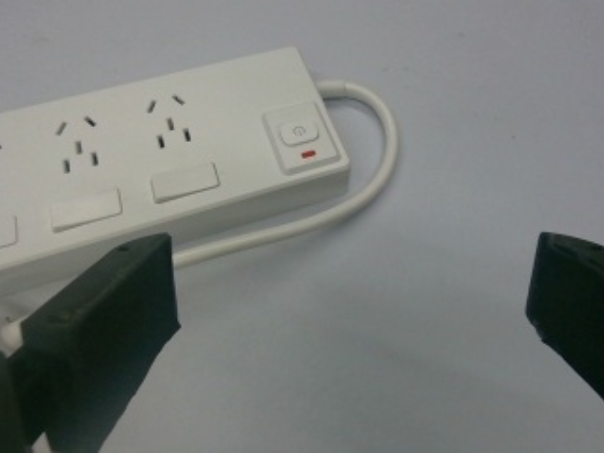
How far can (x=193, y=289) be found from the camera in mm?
191

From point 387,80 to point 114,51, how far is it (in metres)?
0.171

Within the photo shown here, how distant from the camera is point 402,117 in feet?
0.771

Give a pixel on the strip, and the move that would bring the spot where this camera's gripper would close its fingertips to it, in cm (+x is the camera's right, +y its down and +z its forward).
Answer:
[102, 189], offset (-10.2, -2.3, 7.5)

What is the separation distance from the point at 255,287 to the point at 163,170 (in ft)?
0.227

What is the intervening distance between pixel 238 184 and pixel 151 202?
0.129 feet

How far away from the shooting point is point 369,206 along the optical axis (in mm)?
210

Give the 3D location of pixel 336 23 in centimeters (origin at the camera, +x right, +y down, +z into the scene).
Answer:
(2.3, -13.4, 26.9)

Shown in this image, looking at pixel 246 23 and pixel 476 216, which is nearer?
pixel 476 216

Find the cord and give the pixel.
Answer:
[378,185]

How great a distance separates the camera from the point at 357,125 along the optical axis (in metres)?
0.233

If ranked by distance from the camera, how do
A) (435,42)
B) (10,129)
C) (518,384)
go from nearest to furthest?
(518,384), (10,129), (435,42)

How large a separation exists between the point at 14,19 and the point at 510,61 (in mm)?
322

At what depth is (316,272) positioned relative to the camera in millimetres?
194

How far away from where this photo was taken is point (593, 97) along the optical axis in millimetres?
243

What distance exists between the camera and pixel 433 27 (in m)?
0.268

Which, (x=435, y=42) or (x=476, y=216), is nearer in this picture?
(x=476, y=216)

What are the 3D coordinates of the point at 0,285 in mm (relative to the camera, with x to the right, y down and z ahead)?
(-131, 26, 181)

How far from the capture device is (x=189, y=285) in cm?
19.2
